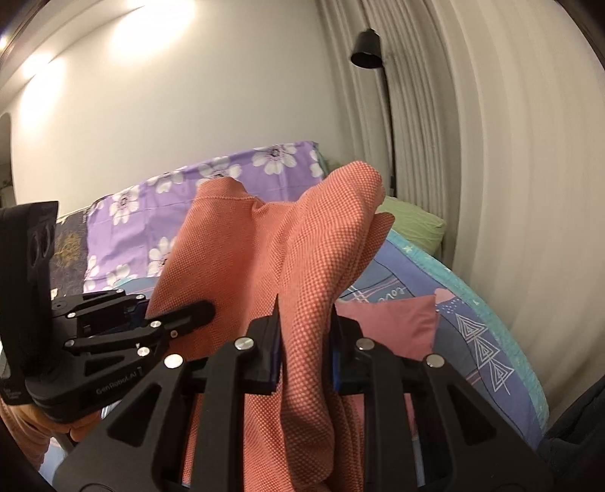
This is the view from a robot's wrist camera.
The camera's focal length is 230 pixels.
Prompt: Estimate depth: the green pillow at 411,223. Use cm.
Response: roughly 70.8 centimeters

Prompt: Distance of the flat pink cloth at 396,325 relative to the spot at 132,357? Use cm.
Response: roughly 31.5 centimeters

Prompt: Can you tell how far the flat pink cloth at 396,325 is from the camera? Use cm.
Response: roughly 29.9 centimeters

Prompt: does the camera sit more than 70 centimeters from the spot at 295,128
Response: yes

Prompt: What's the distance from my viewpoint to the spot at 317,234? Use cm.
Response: roughly 11.2 centimeters

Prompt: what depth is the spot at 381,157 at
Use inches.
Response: roughly 42.1 inches

